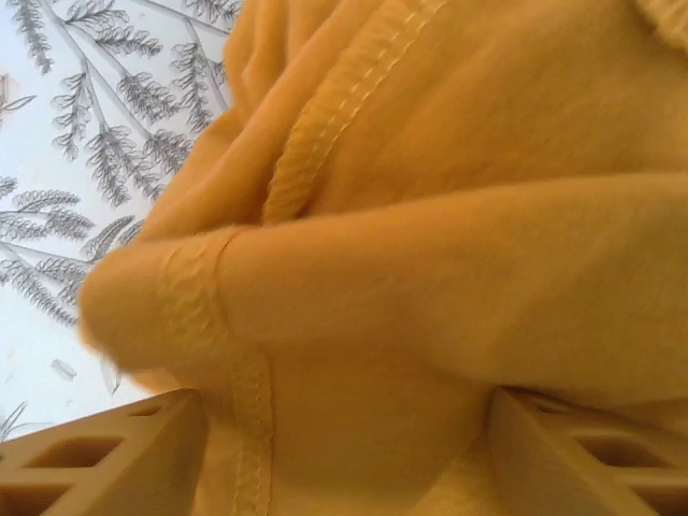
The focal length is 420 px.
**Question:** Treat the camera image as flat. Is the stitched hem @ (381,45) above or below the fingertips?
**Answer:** Above

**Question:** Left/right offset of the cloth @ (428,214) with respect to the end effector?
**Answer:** Right: 1.2cm

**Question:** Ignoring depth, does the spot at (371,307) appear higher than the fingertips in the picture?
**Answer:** Yes

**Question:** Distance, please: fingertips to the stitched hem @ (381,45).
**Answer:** 7.3cm

